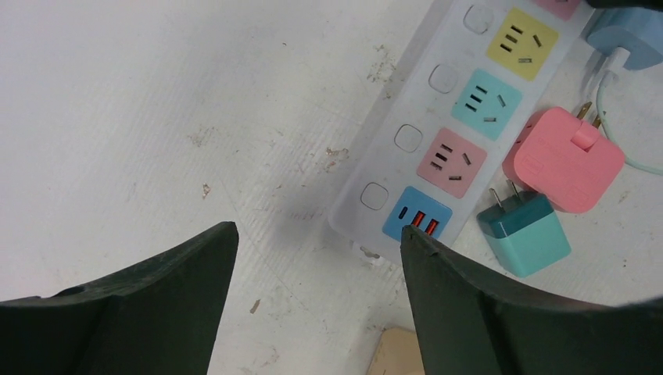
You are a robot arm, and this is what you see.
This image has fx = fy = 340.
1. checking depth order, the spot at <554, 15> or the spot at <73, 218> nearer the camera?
The spot at <554, 15>.
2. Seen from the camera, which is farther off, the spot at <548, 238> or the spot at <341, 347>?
The spot at <341, 347>.
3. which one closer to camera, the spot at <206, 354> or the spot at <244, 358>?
The spot at <206, 354>.
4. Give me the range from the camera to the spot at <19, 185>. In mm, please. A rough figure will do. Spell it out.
Two hundred forty-four millimetres.
